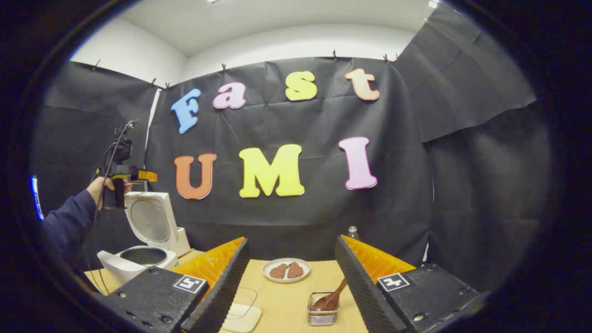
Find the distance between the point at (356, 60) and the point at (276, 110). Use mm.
798 mm
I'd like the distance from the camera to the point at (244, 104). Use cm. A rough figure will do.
103 cm
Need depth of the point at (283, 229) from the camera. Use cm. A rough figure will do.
87 cm
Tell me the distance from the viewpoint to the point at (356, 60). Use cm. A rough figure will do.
105 cm
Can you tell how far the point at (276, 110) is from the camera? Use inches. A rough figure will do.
40 in
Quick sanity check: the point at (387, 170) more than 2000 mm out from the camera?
no
